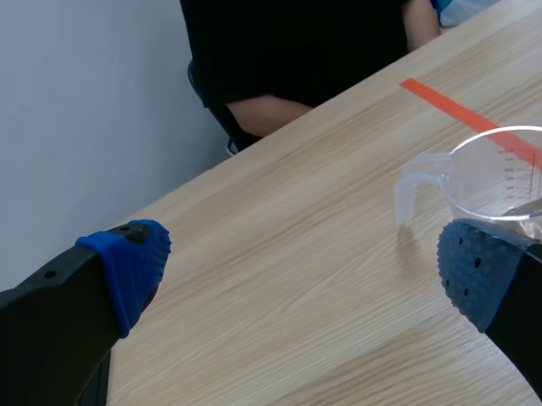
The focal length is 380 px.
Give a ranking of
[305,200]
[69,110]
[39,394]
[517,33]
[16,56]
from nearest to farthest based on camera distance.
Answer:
[39,394], [305,200], [517,33], [16,56], [69,110]

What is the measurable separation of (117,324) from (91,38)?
74.0cm

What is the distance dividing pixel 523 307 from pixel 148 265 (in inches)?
3.67

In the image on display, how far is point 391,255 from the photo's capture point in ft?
1.193

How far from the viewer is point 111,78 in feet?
2.376

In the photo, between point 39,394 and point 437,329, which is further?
point 437,329

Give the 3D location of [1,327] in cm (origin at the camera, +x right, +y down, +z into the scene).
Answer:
(-4.4, 2.0, 6.0)

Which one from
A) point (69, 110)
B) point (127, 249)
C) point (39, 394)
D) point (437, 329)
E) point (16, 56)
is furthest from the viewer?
point (69, 110)

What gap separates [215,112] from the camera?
75.6cm

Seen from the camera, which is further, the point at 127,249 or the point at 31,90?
the point at 31,90

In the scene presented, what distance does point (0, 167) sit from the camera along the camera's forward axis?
58.0 centimetres

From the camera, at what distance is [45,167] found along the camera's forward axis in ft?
2.072

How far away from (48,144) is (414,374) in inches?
25.40

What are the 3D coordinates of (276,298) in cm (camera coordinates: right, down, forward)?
(0.6, 9.9, 38.6)

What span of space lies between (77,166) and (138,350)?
39.9cm

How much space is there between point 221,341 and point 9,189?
0.448m

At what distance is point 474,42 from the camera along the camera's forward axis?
0.550 metres

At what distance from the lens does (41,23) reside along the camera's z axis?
2.061ft

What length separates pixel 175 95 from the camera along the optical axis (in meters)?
0.807

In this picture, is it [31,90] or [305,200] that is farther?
[31,90]

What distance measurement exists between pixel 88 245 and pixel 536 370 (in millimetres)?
105

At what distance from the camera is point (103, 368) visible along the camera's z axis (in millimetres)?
408

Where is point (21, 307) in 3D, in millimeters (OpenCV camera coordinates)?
(-43, 18, 64)
